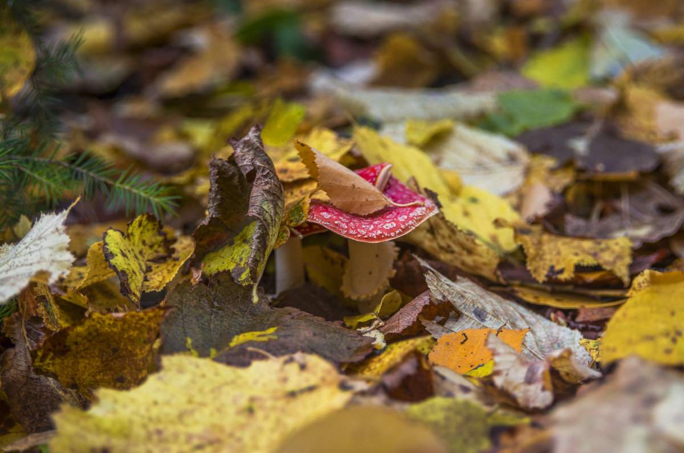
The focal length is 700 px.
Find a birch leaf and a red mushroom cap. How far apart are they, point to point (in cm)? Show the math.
Birch leaf: pixel (499, 317), depth ≈ 27.3 cm
Red mushroom cap: pixel (378, 219), depth ≈ 25.5 cm
Gap across the image ≈ 6.1 cm
Depth gap = 27.3 - 25.5 = 1.8 cm
Straight-line distance = √(gap across the image² + depth gap²) = √(6.1² + 1.8²) = 6.4 cm
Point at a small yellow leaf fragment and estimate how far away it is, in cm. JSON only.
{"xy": [571, 252], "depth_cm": 31.1}
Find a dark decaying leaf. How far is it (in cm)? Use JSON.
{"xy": [239, 315], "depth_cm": 24.7}
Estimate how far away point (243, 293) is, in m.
0.251
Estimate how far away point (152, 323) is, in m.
0.232
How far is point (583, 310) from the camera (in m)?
0.293
